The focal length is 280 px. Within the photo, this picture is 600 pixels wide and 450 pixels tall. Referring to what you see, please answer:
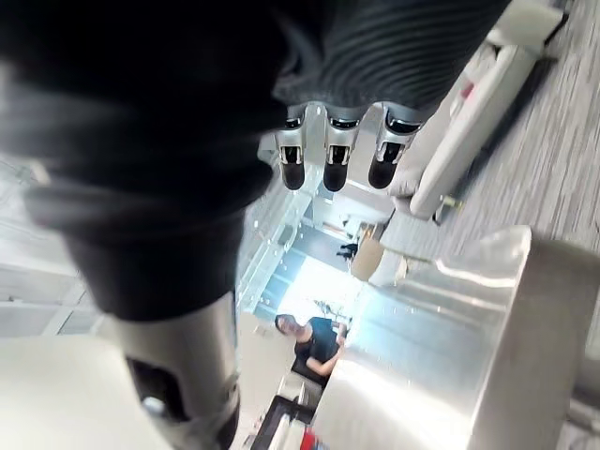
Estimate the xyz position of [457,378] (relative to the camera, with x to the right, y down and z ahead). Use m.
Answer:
(0.110, 0.096, 0.190)

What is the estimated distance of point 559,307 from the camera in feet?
0.525

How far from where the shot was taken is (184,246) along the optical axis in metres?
0.060

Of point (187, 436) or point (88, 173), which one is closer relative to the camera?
point (88, 173)

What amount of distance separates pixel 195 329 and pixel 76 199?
0.038m

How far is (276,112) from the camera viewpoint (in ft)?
0.203

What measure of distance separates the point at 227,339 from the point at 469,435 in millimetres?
156

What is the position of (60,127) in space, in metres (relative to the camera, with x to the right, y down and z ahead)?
(-0.038, -0.018, 0.047)

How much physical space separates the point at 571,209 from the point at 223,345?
5.110 feet

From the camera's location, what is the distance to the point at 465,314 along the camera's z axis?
216 millimetres

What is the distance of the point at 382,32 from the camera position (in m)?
0.063

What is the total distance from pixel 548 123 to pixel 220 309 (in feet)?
7.078

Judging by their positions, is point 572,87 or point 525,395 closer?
point 525,395

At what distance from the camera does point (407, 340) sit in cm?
31.5

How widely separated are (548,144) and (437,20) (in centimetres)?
196.9

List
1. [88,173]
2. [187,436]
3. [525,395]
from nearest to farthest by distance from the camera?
[88,173] → [187,436] → [525,395]

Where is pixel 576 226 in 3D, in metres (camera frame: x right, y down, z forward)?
(1.081, -0.031, 1.073)

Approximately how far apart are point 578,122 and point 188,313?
192.9 cm

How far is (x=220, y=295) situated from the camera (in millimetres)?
71

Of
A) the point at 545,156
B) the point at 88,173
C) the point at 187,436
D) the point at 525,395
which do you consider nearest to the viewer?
the point at 88,173

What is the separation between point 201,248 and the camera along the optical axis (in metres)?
0.062

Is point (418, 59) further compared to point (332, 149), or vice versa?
point (332, 149)

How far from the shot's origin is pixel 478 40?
0.222 ft
